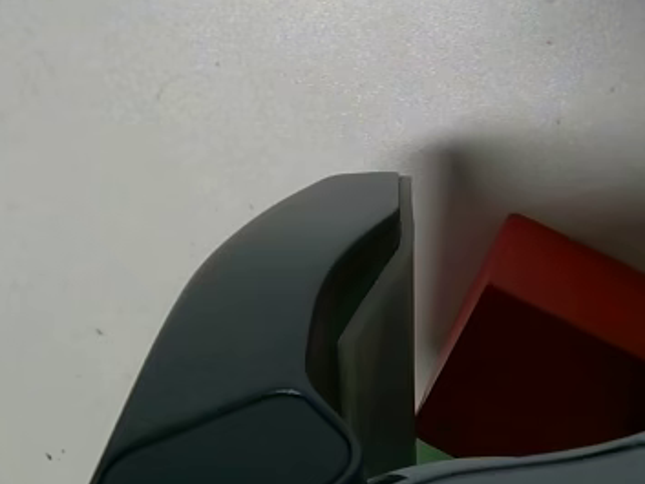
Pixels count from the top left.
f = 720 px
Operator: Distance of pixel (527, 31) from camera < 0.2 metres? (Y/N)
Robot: Y
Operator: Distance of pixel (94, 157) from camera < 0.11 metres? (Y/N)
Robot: N
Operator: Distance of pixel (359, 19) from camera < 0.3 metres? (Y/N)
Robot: Y
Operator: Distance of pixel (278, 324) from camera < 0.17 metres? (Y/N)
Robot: Y
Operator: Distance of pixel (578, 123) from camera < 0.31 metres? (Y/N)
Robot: Y
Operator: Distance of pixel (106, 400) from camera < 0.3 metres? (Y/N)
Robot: Y
